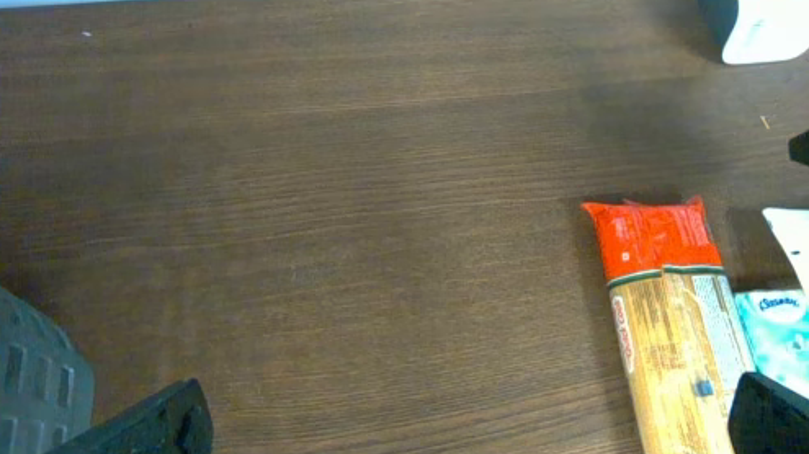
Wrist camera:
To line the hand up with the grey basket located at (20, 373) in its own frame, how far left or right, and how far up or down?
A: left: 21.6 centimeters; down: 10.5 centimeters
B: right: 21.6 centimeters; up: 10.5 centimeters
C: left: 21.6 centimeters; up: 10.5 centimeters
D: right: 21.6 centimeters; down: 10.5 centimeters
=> A
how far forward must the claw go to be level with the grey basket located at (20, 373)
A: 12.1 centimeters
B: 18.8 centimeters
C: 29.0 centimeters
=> A
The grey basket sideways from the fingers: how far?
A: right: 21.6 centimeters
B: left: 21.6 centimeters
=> B
